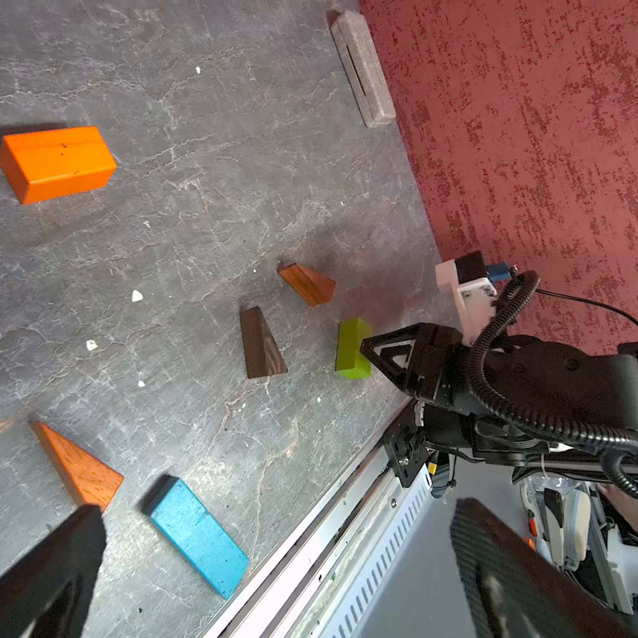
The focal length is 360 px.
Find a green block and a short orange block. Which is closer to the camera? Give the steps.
Green block: pixel (355, 328), depth ≈ 42.2 cm
Short orange block: pixel (57, 162), depth ≈ 23.0 cm
Comparison: 23.0 < 42.2
Answer: short orange block
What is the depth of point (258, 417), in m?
0.334
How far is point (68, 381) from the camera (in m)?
0.237
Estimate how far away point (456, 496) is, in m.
0.549
